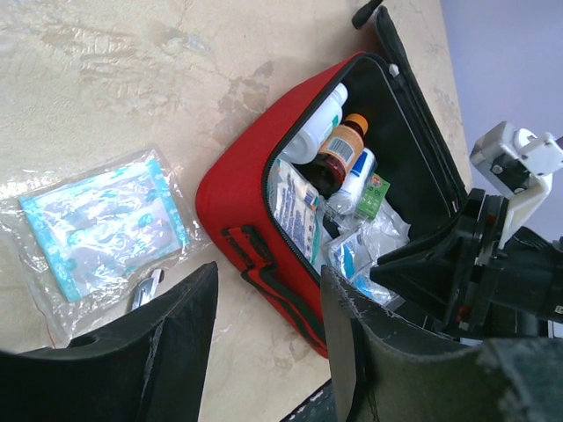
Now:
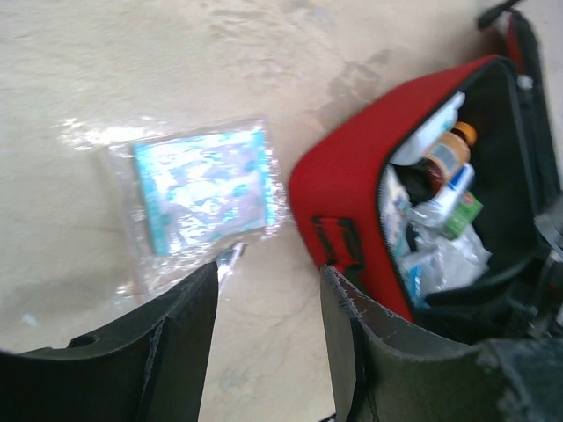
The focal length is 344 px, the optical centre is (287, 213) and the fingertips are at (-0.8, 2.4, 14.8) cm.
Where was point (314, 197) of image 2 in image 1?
[218, 211]
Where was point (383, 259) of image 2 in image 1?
[288, 255]
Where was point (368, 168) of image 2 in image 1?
[255, 174]
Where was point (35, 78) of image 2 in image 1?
out of view
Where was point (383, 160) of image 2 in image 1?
[266, 163]
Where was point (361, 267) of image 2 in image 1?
[273, 266]
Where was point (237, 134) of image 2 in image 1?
[131, 168]
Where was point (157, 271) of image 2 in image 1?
[74, 316]
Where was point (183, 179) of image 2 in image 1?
[81, 222]
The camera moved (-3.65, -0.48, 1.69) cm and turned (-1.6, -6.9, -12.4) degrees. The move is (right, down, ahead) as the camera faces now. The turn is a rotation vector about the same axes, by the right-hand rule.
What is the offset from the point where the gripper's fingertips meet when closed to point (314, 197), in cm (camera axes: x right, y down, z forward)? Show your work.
Same point in image 1: (218, 211)
Lens distortion: small
Corrected for the turn = (218, 211) rotated by (1.6, 6.9, 12.4) degrees = (263, 191)
Shift in x = 263 − 314 = -51 px
Pixels from centre = 263 − 287 = -24 px
Depth = (focal length × move right − pixels from centre × move ahead) / shift = (344 × (-3.65) − (-24) × 1.69) / (-51) = (-1255.6 − (-40.56)) / (-51) = -1215.04 / (-51) = 23.8 cm
Right of the camera = (x − centre x) × depth / focal length = (314 − 287) × 23.8 / 344 = 1.9 cm
Down from the camera = (y − centre y) × depth / focal length = (197 − 213) × 23.8 / 344 = -1.1 cm
Offset = (right, down, depth) − fingertips = (1.9, -1.1, 23.8) − (-0.8, 2.4, 14.8) = (2.7, -3.5, 9.0) cm
Between the fingers? no
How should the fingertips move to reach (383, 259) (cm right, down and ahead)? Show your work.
Same point in image 1: (288, 255)
Lens distortion: small
Corrected for the turn = (288, 255) rotated by (1.6, 6.9, 12.4) degrees = (321, 249)
Shift in x = 321 − 383 = -62 px
Pixels from centre = 321 − 287 = 34 px
Depth = (focal length × move right − pixels from centre × move ahead) / shift = (344 × (-3.65) − 34 × 1.69) / (-62) = (-1255.6 − 57.46) / (-62) = -1313.06 / (-62) = 21.2 cm
Right of the camera = (x − centre x) × depth / focal length = (383 − 287) × 21.2 / 344 = 5.9 cm
Down from the camera = (y − centre y) × depth / focal length = (259 − 213) × 21.2 / 344 = 2.8 cm
Offset = (right, down, depth) − fingertips = (5.9, 2.8, 21.2) − (-0.8, 2.4, 14.8) = (6.7, 0.4, 6.4) cm
Between the fingers? no
